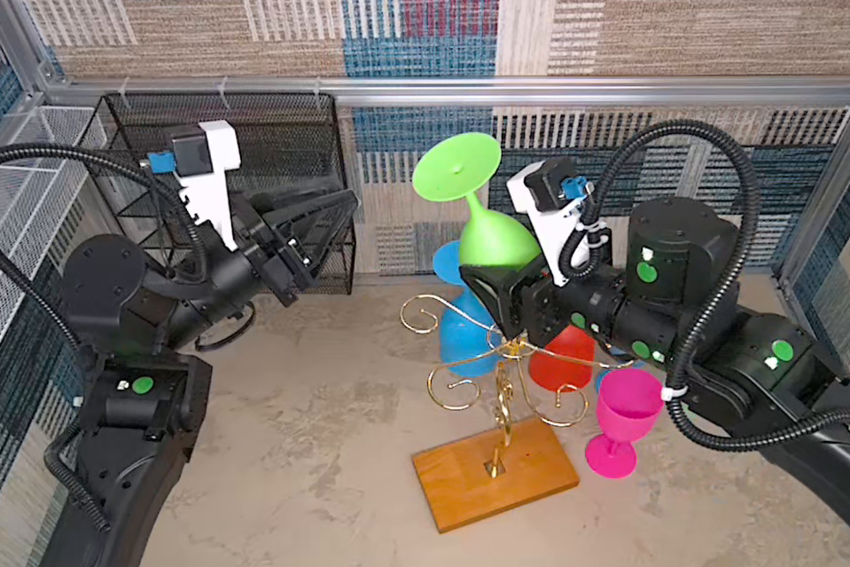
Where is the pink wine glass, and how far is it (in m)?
(610, 456), 0.985 m
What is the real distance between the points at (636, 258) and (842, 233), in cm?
84.9
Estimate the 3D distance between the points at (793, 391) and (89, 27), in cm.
94.7
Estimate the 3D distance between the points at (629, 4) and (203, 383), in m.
0.738
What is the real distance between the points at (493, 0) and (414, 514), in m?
0.698
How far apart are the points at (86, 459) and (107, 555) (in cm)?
7.4
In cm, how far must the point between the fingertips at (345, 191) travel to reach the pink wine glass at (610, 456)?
60.5
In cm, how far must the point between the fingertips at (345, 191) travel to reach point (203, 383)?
19.8
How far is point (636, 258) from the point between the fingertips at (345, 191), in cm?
25.5
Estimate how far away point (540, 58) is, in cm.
94.7
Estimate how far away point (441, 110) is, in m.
1.017
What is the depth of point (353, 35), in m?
0.914
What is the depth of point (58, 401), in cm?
99.6
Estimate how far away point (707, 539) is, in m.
0.916
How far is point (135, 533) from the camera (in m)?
0.470
